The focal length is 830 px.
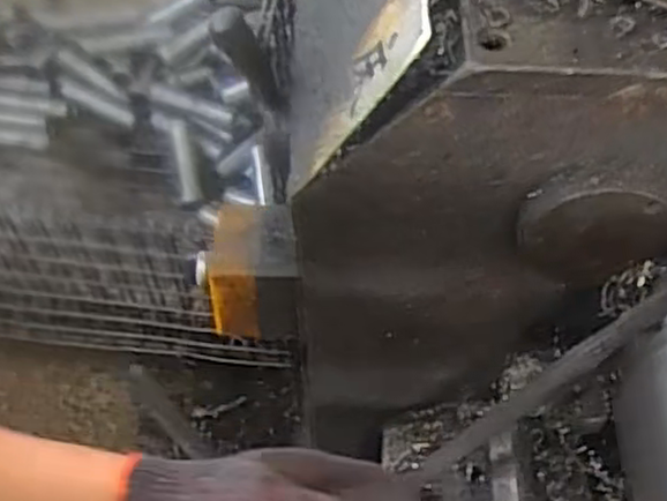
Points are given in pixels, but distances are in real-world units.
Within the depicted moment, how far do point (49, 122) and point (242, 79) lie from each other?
0.395m

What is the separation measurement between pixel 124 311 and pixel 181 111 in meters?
0.525

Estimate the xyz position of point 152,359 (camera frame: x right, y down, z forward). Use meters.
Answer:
(-0.305, 0.187, 1.460)

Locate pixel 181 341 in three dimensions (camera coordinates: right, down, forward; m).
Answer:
(-0.251, 0.152, 1.425)

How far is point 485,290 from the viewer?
1.822ft

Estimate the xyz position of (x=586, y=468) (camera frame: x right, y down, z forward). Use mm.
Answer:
(189, 163, 603)

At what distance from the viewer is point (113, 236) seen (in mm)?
1211

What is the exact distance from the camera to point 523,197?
47.9cm

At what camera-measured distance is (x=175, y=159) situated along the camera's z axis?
5.659ft

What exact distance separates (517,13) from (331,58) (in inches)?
5.01

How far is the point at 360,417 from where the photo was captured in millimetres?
715

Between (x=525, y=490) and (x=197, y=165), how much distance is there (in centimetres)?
125.9

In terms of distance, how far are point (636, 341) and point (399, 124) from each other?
0.190m

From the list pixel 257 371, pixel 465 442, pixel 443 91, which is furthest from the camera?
pixel 257 371

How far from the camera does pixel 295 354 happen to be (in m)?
1.401

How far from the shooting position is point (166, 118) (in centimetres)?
174.6

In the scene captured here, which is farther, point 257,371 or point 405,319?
point 257,371

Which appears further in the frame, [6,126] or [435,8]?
[6,126]

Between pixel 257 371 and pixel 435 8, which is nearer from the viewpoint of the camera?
pixel 435 8

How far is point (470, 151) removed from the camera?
0.456m

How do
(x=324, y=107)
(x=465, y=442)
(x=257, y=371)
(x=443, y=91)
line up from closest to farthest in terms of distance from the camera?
1. (x=443, y=91)
2. (x=324, y=107)
3. (x=465, y=442)
4. (x=257, y=371)

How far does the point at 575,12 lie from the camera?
0.428 m

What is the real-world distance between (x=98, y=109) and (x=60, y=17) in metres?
0.200
